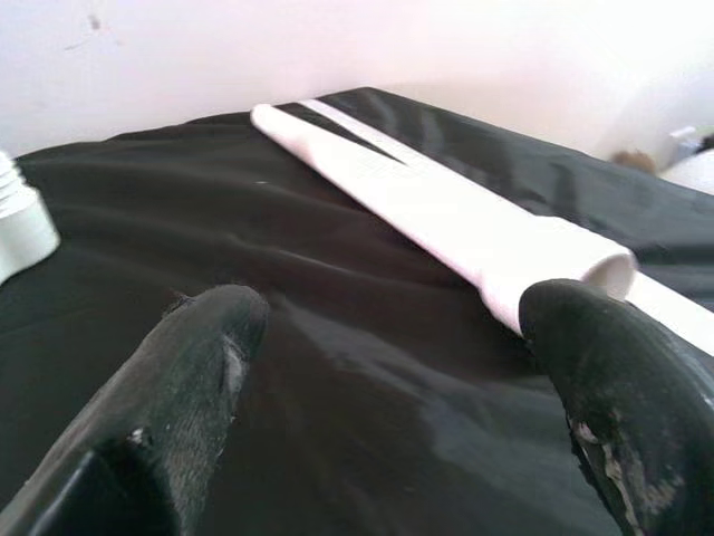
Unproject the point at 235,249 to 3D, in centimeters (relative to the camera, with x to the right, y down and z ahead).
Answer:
(-7.1, -0.7, 26.7)

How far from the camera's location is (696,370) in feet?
0.20

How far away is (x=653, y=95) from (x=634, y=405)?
3.261ft

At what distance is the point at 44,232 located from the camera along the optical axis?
27.2cm

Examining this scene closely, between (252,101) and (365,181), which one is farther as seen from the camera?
(252,101)

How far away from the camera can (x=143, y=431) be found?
0.06 m

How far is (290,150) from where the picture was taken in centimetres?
38.5

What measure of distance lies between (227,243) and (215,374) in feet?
0.68

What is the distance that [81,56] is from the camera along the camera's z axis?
0.47 m

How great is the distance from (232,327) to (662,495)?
69 millimetres

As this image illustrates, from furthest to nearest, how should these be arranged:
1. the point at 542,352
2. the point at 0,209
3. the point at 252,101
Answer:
1. the point at 252,101
2. the point at 0,209
3. the point at 542,352

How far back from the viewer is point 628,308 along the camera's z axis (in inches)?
2.96

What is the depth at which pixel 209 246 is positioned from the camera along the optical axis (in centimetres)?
27.3

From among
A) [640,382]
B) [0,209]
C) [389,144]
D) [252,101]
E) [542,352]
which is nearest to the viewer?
[640,382]

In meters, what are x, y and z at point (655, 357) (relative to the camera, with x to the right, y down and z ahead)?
(0.043, 0.014, 0.064)

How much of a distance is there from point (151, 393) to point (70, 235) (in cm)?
27.8

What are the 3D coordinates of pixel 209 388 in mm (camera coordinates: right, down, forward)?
(-23, 20, 70)

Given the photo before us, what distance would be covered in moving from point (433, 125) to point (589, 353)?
400 millimetres

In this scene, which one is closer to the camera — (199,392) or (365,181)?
(199,392)

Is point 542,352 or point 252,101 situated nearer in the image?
point 542,352

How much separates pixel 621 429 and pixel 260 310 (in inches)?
2.62

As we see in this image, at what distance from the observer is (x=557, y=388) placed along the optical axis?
3.48 inches

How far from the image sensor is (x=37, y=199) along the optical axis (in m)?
0.28
